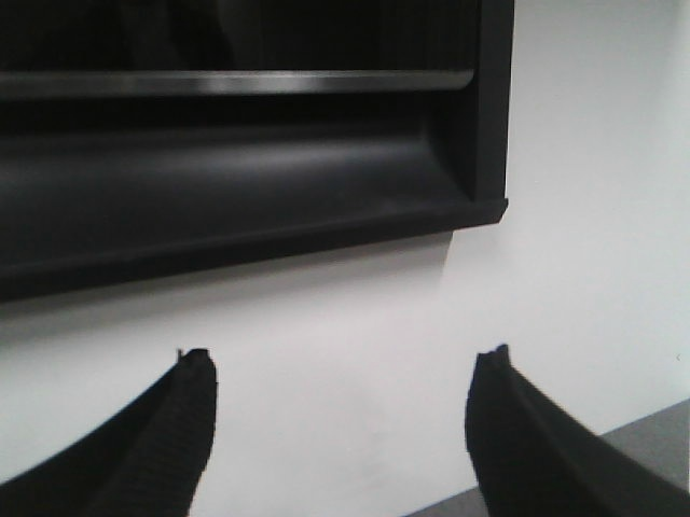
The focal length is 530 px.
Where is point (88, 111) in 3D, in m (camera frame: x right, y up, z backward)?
(-0.182, 0.089, -0.381)

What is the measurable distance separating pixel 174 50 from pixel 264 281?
20.0 cm

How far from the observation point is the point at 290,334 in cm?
48.4

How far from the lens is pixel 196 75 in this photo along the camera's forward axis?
1.209 ft

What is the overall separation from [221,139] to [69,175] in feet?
0.365

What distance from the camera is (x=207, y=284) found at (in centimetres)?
44.9

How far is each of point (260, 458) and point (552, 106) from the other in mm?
465

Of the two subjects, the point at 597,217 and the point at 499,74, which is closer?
the point at 499,74

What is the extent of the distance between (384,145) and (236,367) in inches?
9.33

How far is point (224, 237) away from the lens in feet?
1.285

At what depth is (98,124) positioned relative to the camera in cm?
38.5

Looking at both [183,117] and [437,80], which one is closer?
[183,117]

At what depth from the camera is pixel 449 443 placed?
575 millimetres

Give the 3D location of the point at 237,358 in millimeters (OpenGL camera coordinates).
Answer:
(-94, -106, -466)

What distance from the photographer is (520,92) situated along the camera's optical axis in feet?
1.827

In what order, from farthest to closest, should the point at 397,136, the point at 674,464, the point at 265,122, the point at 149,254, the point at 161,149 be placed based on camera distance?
the point at 674,464
the point at 397,136
the point at 265,122
the point at 161,149
the point at 149,254

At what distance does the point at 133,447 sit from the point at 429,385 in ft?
1.673

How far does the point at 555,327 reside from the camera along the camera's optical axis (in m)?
0.618

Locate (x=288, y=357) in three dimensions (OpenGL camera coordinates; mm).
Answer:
(-52, -110, -486)

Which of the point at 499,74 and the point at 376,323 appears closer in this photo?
the point at 499,74

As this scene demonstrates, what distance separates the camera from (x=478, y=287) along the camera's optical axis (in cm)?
56.8

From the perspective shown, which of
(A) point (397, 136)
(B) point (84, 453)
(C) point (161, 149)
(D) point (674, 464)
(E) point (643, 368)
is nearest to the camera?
(B) point (84, 453)

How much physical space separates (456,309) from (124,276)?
0.336 metres
